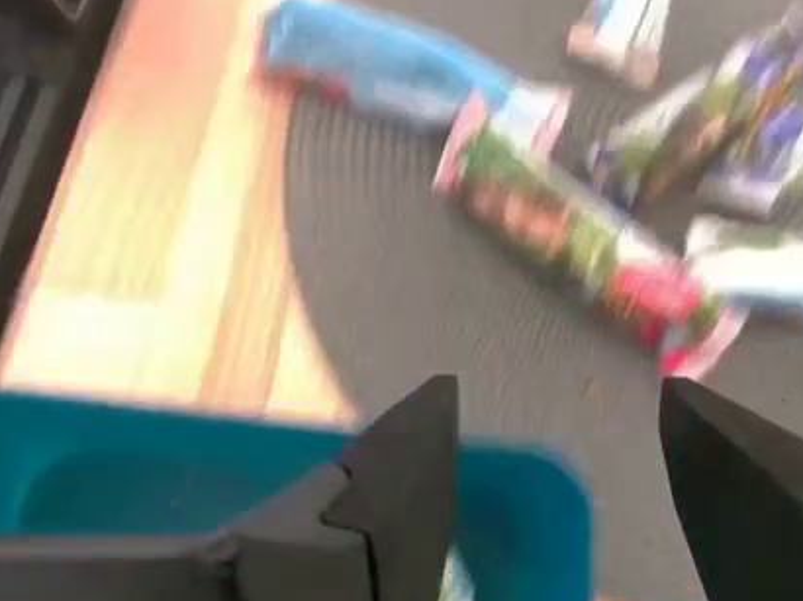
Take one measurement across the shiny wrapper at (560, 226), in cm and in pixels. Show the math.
Physical size ≈ 13.3 cm
Edge pixels: (449, 137), (720, 355)
Apparent size = √((720 − 449)² + (355 − 137)²) = 348 px
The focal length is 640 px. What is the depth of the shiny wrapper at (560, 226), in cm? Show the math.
Depth = focal length × physical size ÷ apparent size = 640 × 13.3 ÷ 348 = 24.5 cm
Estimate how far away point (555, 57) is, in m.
0.29
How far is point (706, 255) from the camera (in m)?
0.25
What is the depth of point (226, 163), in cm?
25.5
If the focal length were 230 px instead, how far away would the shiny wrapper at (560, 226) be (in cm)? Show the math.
Depth = focal length × physical size ÷ apparent size = 230 × 13.3 ÷ 348 = 8.8 cm
